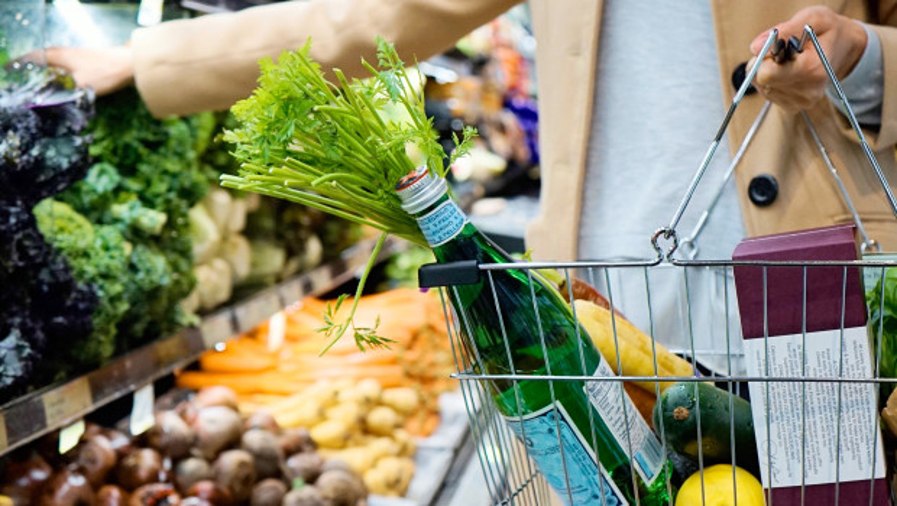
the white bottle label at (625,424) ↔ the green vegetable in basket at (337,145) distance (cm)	25.5
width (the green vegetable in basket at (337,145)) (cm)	14.8
